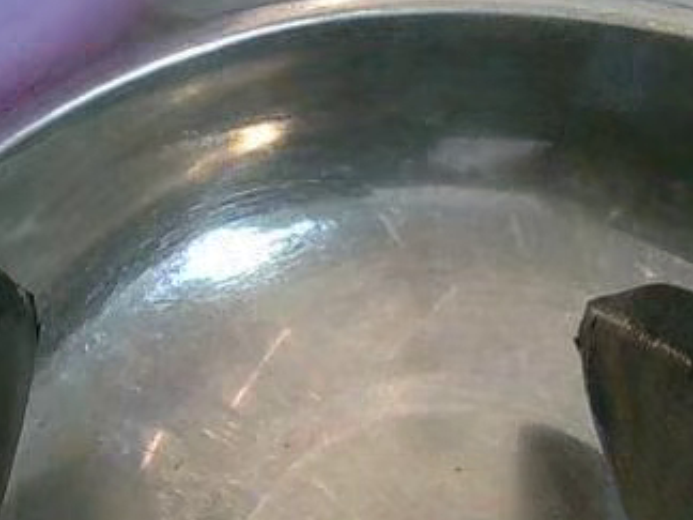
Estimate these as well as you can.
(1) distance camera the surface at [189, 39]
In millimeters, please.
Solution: 109 millimeters
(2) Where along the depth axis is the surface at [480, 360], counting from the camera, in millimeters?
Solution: 122 millimeters
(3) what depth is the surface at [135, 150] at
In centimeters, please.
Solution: 11.3 centimeters
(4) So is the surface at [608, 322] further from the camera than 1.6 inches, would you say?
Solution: yes
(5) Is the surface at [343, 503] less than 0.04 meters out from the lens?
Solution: no
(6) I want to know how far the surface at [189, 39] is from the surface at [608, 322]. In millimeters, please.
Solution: 60 millimeters
